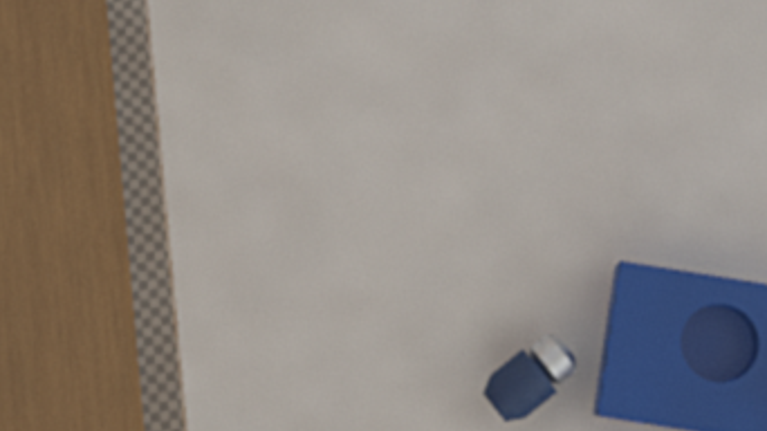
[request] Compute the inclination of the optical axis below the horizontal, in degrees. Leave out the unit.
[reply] 80
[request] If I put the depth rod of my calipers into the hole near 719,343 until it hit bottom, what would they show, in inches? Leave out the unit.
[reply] 0.5
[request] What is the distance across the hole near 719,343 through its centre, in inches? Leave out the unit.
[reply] 1.2
